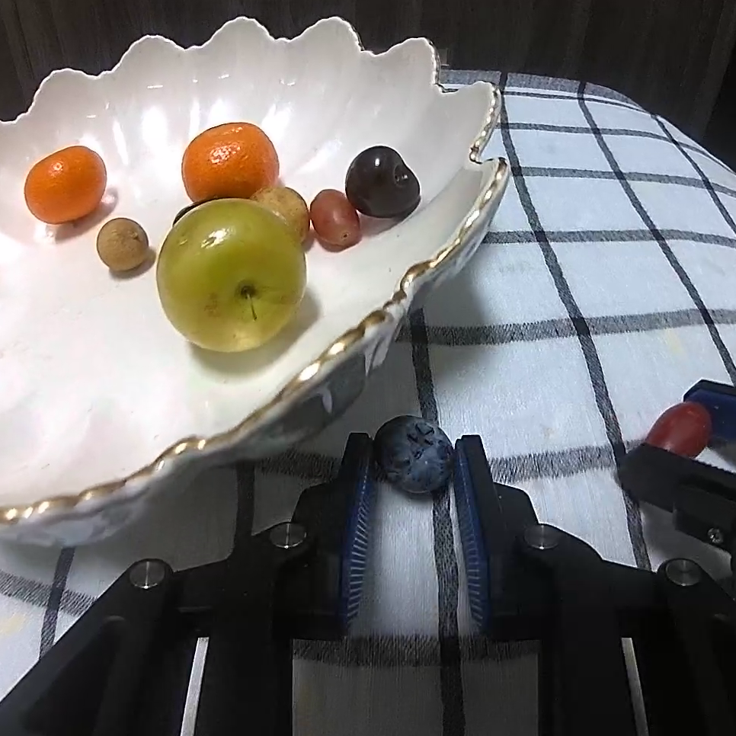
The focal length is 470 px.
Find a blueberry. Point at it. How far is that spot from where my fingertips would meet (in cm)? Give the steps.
Where the fingertips would meet: at (413, 453), depth ≈ 13.1 cm
Blueberry: at (414, 454), depth ≈ 12.2 cm
Ahead = object depth − fingertip depth = 12.2 − 13.1 = -0.9 cm
Right of the fingertips ≈ 0.0 cm
Down from the fingertips ≈ -0.2 cm
Distance = √(ahead² + right² + down²) = √((-0.9)² + 0.0² + (-0.2)²) = 0.9 cm
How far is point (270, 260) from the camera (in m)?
0.13
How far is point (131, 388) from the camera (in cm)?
13.7
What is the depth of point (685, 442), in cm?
11.8
